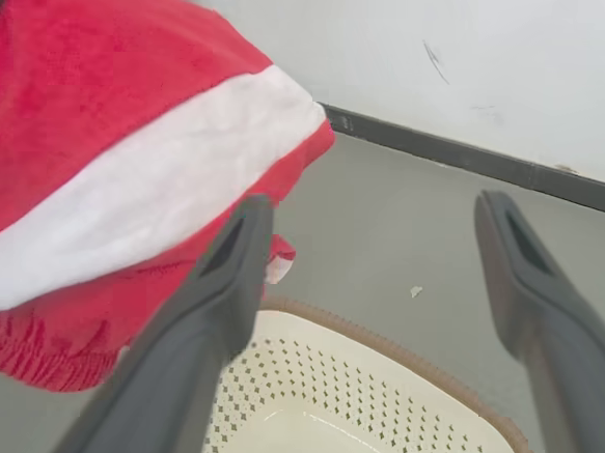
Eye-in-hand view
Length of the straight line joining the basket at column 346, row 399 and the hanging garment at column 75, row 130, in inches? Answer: Approximately 15 in
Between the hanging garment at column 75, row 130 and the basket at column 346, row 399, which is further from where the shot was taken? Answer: The basket
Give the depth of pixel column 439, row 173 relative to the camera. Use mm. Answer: Approximately 756 mm
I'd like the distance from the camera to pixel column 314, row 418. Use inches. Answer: Approximately 20 in
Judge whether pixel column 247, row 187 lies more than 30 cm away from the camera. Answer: No
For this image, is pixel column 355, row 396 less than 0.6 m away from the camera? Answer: Yes
